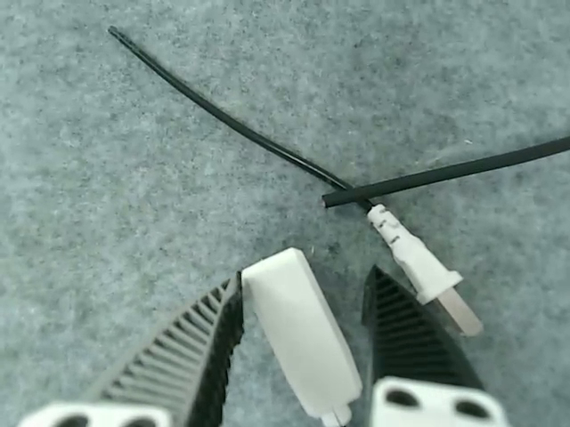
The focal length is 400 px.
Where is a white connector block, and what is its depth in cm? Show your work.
Position in the image: (304, 334)
Opposite edges: (275, 356), (338, 326)
Apparent size = √((338 - 275)² + (356 - 326)²) = 70 px
Real size ≈ 2.1 cm
Depth = focal length × real size / apparent size = 400 × 2.1 / 70 = 12.0 cm
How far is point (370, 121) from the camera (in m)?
0.165
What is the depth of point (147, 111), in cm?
16.4
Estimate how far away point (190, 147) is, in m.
0.161
